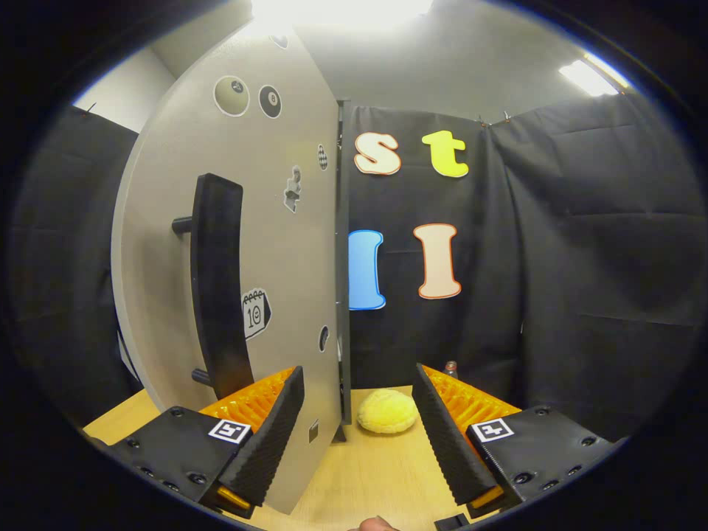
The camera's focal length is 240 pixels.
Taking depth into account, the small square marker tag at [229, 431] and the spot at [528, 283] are 929 mm apart.
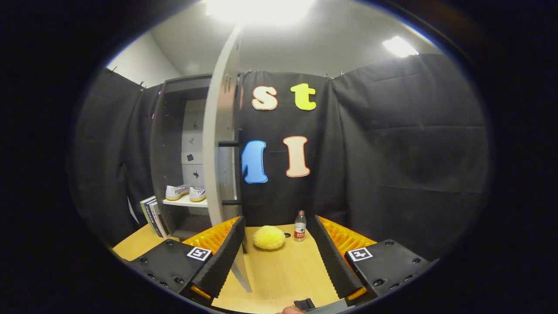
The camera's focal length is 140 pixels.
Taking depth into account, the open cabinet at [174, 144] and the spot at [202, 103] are 327 mm apart.
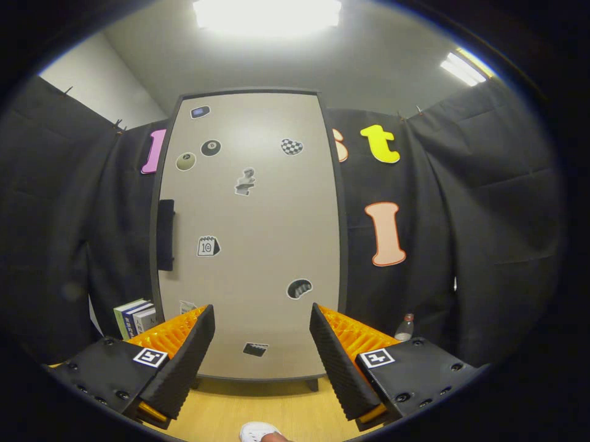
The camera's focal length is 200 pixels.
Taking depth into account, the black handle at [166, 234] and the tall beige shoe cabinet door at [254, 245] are 173 mm apart.
